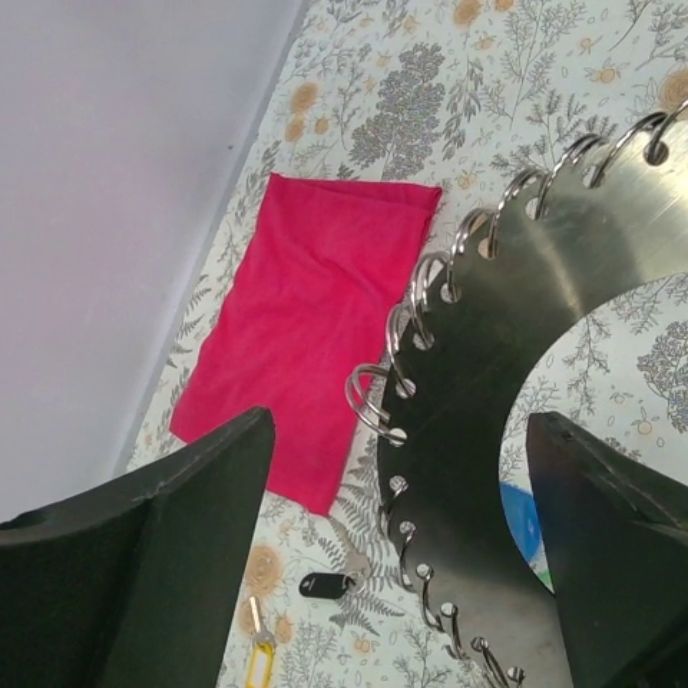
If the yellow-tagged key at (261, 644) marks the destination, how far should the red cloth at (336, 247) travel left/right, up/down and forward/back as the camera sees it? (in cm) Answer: left by 5.9 / down by 35.5 / back by 5.0
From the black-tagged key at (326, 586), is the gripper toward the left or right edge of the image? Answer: right
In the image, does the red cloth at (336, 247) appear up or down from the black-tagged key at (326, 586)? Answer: up
